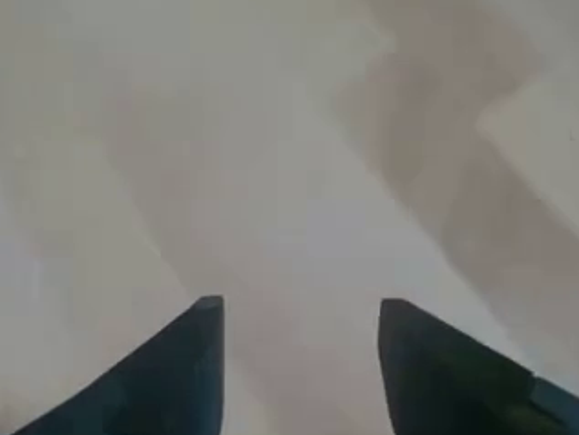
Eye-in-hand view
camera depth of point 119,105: 27.1 cm
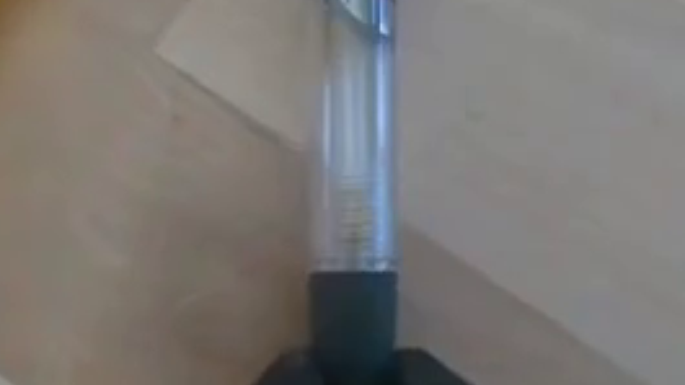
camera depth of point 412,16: 11.5 cm
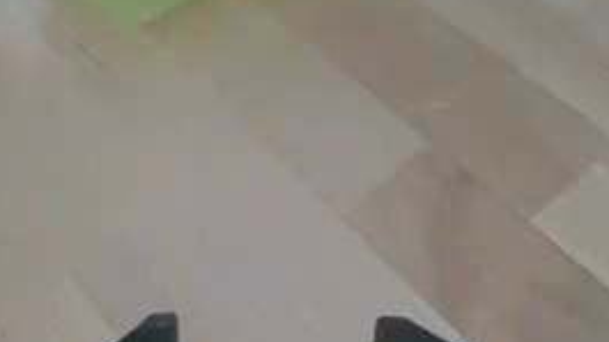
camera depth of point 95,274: 28.2 cm
